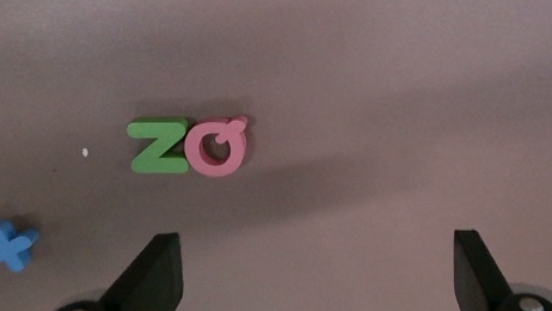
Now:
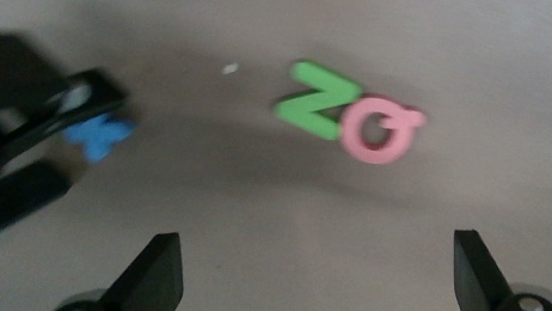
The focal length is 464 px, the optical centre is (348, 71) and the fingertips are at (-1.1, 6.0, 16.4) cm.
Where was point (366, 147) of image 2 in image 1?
[214, 165]
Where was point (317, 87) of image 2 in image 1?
[153, 136]
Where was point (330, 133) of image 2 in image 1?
[183, 166]
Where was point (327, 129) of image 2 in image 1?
[180, 164]
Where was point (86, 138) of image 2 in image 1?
[2, 256]
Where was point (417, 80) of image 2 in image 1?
[227, 94]
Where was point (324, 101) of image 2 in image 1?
[164, 144]
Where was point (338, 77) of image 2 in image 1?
[164, 121]
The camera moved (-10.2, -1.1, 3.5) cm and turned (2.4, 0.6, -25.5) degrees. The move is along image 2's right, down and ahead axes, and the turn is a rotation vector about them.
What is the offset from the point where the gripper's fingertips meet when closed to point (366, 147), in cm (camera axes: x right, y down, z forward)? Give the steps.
Same point in image 1: (214, 165)
Lens distortion: small
Corrected for the turn = (214, 165) rotated by (-2.4, -0.6, 25.5) degrees = (176, 116)
Shift in x = 176 - 366 = -190 px
Pixels from centre = 176 - 348 = -172 px
Depth = (focal length * move right - pixels from centre * move ahead) / shift = (464 * (-10.2) - (-172) * 3.5) / (-190) = (-4732.8 - (-602)) / (-190) = -4130.8 / (-190) = 21.7 cm
Right of the camera = (x - centre x) * depth / focal length = (366 - 348) * 21.7 / 464 = 0.8 cm
Down from the camera = (y - centre y) * depth / focal length = (147 - 71) * 21.7 / 464 = 3.6 cm
From the fingertips = (right, down, depth) - fingertips = (0.8, 3.6, 21.7) - (-1.1, 6.0, 16.4) = (1.9, -2.4, 5.3) cm
Would closing now pinch that exact spot? no
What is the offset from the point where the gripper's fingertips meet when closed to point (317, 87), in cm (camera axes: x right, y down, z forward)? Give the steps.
Same point in image 1: (153, 136)
Lens distortion: small
Corrected for the turn = (153, 136) rotated by (-2.4, -0.6, 25.5) degrees = (134, 63)
Shift in x = 134 - 317 = -183 px
Pixels from centre = 134 - 348 = -214 px
Depth = (focal length * move right - pixels from centre * move ahead) / shift = (464 * (-10.2) - (-214) * 3.5) / (-183) = (-4732.8 - (-749)) / (-183) = -3983.8 / (-183) = 21.8 cm
Right of the camera = (x - centre x) * depth / focal length = (317 - 348) * 21.8 / 464 = -1.5 cm
Down from the camera = (y - centre y) * depth / focal length = (87 - 71) * 21.8 / 464 = 0.8 cm
From the fingertips = (right, down, depth) - fingertips = (-1.5, 0.8, 21.8) - (-1.1, 6.0, 16.4) = (-0.4, -5.2, 5.4) cm
Would closing now pinch that exact spot? no
